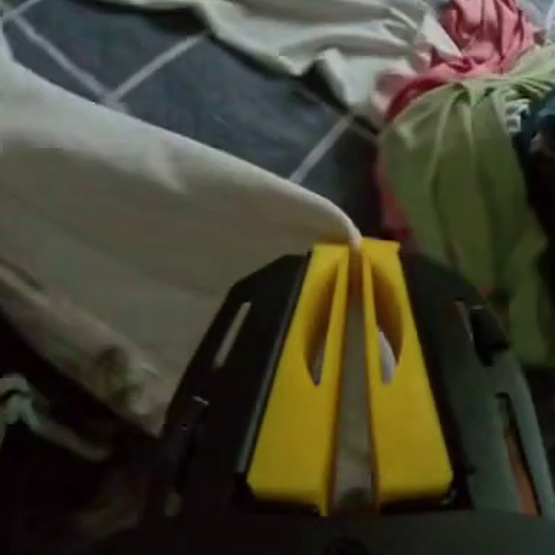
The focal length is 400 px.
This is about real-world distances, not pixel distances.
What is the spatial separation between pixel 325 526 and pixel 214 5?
0.47 metres

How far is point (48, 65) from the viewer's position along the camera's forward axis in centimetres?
32.6

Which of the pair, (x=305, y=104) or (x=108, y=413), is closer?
(x=108, y=413)

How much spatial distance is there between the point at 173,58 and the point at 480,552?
0.42 metres

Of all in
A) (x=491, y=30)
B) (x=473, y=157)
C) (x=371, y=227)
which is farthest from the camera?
(x=491, y=30)

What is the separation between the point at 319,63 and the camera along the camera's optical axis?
1.240 feet

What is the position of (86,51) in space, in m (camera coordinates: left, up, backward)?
(0.195, 0.209, -0.340)

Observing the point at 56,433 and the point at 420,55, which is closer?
the point at 56,433

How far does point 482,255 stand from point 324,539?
0.29 meters

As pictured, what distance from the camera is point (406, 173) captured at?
1.027 feet

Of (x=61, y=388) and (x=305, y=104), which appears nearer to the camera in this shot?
(x=61, y=388)

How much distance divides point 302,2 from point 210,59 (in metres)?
0.14

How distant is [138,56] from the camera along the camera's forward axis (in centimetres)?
35.1

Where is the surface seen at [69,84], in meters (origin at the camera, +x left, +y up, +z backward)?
(0.198, 0.168, -0.327)

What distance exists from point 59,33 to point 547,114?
0.45 metres

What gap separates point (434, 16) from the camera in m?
0.49

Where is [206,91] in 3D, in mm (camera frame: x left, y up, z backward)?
(73, 172, -360)

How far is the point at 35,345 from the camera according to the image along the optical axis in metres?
0.29

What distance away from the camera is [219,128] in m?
0.35

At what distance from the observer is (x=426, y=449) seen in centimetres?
6.2

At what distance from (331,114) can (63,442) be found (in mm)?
388

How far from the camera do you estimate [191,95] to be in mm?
355

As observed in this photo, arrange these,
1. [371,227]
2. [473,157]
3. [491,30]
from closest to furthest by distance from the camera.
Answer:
[473,157] < [371,227] < [491,30]
